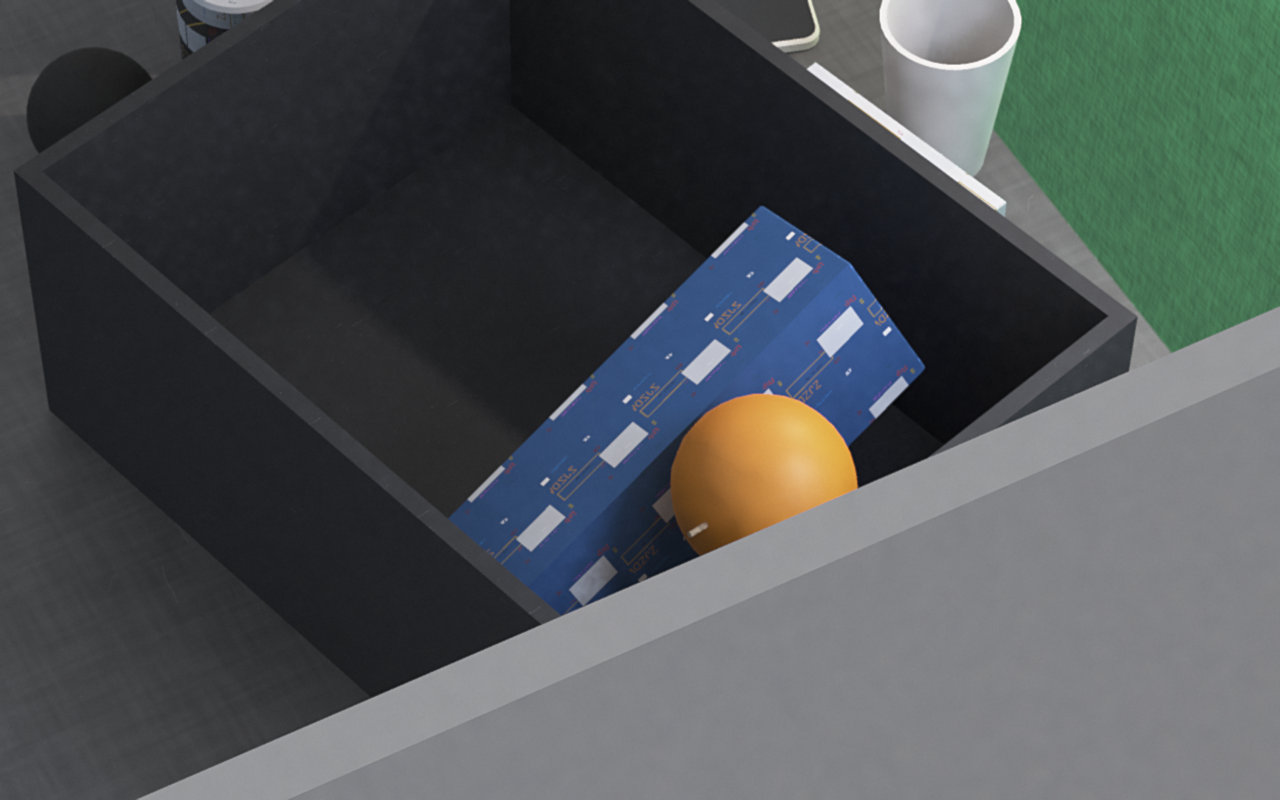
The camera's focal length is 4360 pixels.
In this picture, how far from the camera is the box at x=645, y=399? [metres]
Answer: 1.89 metres
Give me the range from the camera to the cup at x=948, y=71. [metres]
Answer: 2.08 metres
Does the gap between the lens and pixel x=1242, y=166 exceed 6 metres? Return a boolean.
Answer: False
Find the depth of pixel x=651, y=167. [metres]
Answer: 2.12 metres
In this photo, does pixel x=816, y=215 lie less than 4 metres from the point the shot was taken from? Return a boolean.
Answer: True
